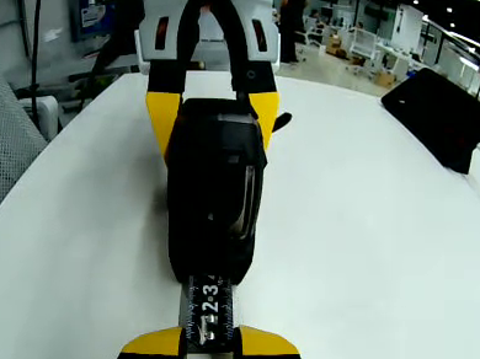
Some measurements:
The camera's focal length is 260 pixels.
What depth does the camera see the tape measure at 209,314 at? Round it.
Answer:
Approximately 12 cm
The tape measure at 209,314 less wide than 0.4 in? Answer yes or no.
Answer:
No
